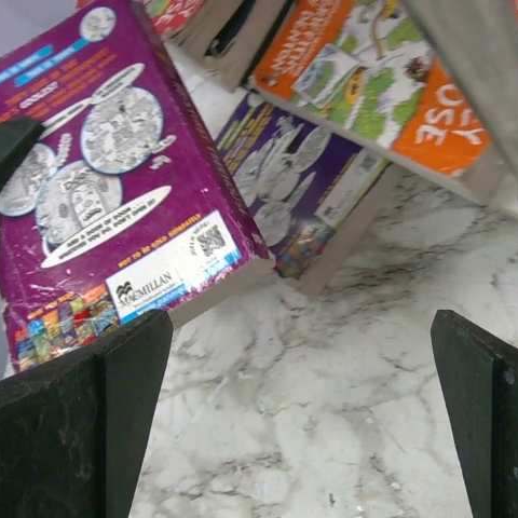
Looking at the image, is the metal tube situated on the gripper's left or right?
right
Looking at the image, is the purple book seen at [120, 227] situated on the gripper's left or right?
left
Looking at the image, is the orange book seen at [349, 70] situated on the gripper's left or right?
right
From this vantage point, how far off is the orange book seen at [349, 70], in inches?
around 11.7 inches
How far in the gripper's pointing direction does the purple book seen at [120, 227] lie beyond the fingertips, in inches?
around 3.4 inches
In the approach direction, what's the distance between the fingertips and the metal tube, in inches?
around 1.8 inches
